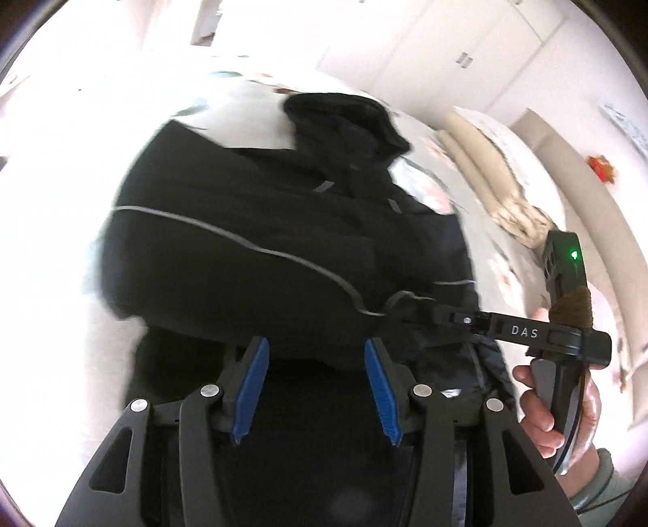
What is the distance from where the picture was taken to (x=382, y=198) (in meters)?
0.381

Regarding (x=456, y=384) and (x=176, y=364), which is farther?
(x=456, y=384)

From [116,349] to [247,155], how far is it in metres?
0.292

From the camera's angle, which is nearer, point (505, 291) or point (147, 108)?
point (147, 108)

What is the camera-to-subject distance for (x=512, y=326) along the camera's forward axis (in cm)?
17.4

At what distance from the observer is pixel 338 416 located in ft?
0.622

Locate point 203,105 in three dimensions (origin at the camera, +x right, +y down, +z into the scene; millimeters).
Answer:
(-225, -332, 366)

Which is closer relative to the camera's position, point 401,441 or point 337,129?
point 401,441

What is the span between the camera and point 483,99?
1312 mm

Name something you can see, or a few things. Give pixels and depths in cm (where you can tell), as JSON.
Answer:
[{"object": "folded beige blanket", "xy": [514, 211], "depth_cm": 69.5}, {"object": "bed", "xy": [498, 260], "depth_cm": 59.4}, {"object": "large black hooded jacket", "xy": [259, 227]}]

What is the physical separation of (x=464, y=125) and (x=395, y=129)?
2.491 ft

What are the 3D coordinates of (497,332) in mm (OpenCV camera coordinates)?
(165, 52, 185)

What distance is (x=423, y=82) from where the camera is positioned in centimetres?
129.2

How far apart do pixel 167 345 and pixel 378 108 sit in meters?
0.499

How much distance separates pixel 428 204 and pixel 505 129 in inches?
32.90

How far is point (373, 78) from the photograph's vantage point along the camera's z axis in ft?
4.295

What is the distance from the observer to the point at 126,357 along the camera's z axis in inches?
6.20

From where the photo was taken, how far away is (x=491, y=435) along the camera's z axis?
48 millimetres
